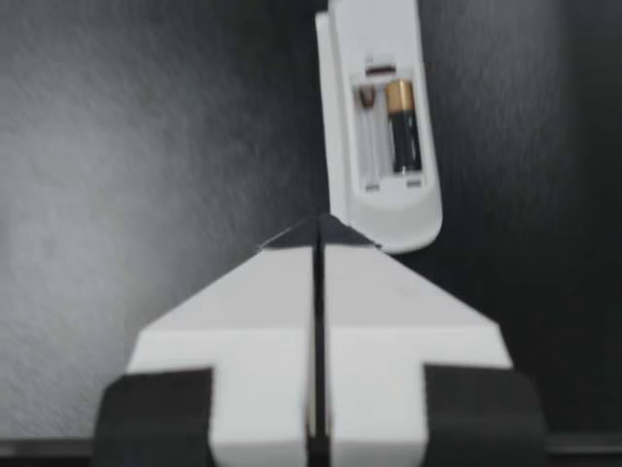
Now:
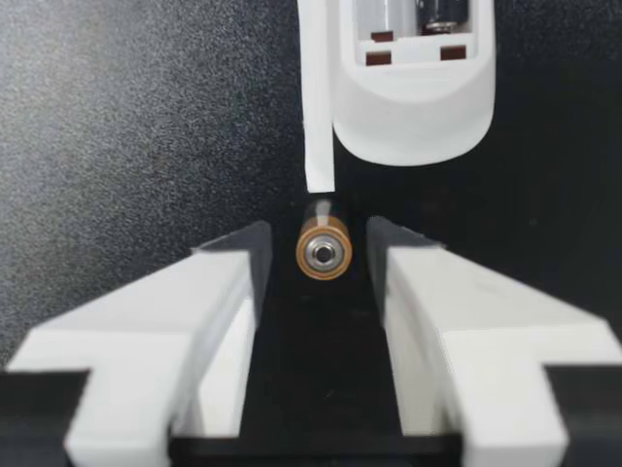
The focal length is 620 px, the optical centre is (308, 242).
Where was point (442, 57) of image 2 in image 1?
[408, 186]
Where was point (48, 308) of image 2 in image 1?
hidden
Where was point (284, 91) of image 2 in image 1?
[320, 216]
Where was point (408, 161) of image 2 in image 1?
[394, 249]
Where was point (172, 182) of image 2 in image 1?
hidden
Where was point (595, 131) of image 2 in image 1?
[509, 234]
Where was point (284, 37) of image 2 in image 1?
[320, 186]
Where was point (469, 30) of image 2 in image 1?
[422, 172]
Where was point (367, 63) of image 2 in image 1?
[366, 191]
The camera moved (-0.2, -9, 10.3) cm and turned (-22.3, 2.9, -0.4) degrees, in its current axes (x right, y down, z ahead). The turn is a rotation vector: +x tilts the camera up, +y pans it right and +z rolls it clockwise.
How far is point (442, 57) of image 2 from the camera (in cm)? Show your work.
Same point in image 1: (408, 186)
Lens distortion: small
Corrected for the turn = (408, 186) rotated by (22.3, -2.9, 0.4) degrees = (387, -78)
Shift in y = -78 - 57 = -135 px
Pixels from centre = -78 - 242 = -320 px
Depth = (focal length * move down - pixels from centre * move ahead) / shift = (620 * (-9) - (-320) * 10.3) / (-135) = (-5580 - (-3296)) / (-135) = -2284 / (-135) = 16.9 cm
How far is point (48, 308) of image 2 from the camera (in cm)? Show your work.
Same point in image 1: hidden, so can't triangulate
Depth: about 20.7 cm
